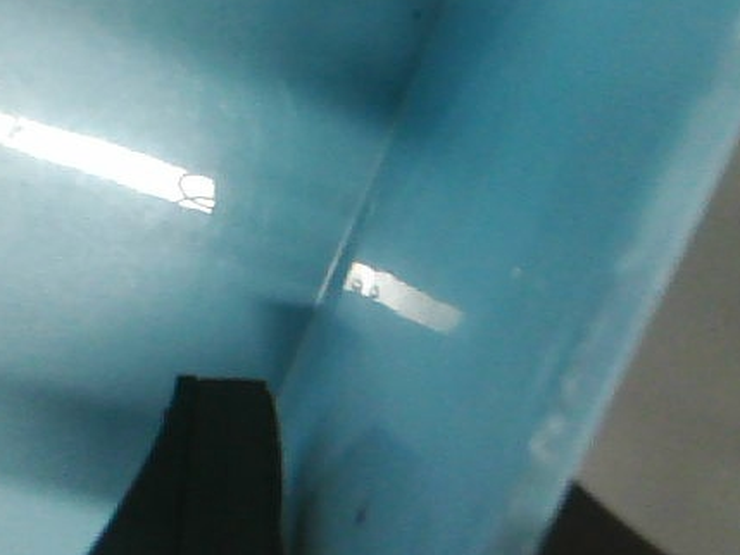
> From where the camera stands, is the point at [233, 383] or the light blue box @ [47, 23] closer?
The point at [233, 383].
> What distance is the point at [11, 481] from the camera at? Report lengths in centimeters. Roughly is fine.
16 centimeters.
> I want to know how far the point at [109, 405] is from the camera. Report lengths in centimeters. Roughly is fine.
16 centimeters.
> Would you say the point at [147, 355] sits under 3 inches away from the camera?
No.
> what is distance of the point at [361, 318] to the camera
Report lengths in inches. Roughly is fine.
5 inches.
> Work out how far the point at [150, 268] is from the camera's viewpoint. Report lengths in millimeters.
152 millimeters.
